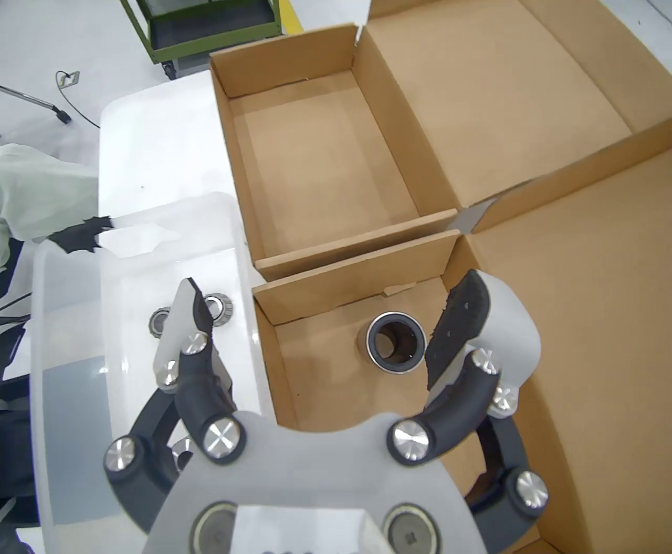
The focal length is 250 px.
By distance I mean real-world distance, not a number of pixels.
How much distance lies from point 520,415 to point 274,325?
0.254m

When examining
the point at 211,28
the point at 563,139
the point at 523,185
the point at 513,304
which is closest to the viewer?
the point at 513,304

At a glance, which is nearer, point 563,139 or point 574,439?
point 574,439

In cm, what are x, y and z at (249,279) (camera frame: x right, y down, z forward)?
(-6.5, 1.0, 20.9)

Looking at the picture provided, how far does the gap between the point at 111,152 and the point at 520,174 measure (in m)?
0.540

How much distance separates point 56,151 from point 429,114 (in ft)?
5.377

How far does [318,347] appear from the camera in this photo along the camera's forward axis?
27.4cm

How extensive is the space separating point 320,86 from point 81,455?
833 mm

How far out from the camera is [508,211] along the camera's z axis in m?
0.198

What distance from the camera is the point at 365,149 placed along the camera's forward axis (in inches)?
13.46

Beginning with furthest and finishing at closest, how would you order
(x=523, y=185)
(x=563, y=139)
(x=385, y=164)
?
(x=385, y=164), (x=563, y=139), (x=523, y=185)

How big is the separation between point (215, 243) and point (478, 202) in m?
0.290

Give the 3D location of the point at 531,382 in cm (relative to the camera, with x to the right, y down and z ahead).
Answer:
(16.8, 9.5, 19.7)

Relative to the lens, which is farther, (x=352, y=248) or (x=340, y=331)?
(x=340, y=331)

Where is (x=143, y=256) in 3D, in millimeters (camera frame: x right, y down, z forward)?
(-215, -13, 290)

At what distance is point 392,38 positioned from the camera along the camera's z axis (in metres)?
0.305

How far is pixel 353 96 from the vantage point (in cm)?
36.8

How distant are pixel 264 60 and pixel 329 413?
450 millimetres

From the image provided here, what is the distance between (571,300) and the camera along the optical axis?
0.601ft

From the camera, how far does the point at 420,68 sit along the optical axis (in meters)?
0.288

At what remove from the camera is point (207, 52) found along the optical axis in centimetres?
124.7

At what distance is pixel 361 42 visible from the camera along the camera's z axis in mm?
334
